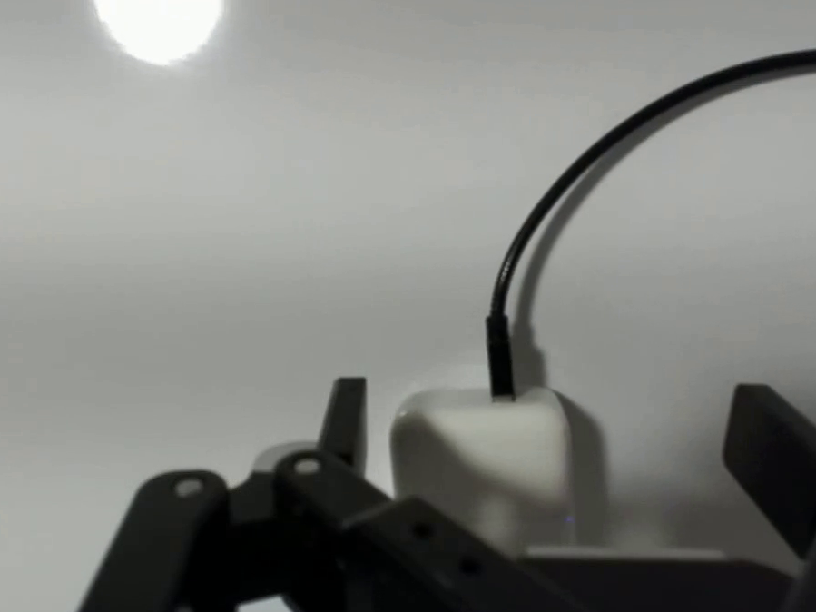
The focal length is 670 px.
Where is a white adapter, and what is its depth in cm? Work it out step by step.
Position in the image: (479, 448)
Endpoints: (393, 473), (571, 471)
Apparent span = √((571 - 393)² + (473 - 471)²) = 178 px
Physical span ≈ 4.5 cm
Depth = focal length × physical span / apparent span = 670 × 4.5 / 178 = 16.9 cm
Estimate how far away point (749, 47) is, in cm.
16.7
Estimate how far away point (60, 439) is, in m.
0.205
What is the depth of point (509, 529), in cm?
17.0
